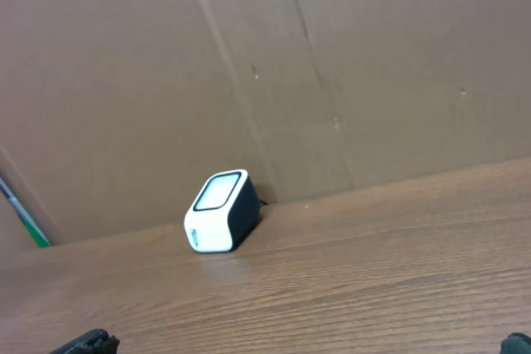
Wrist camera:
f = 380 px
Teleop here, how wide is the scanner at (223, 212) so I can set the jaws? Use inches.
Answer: 4.5
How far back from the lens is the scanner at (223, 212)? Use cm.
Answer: 57.2
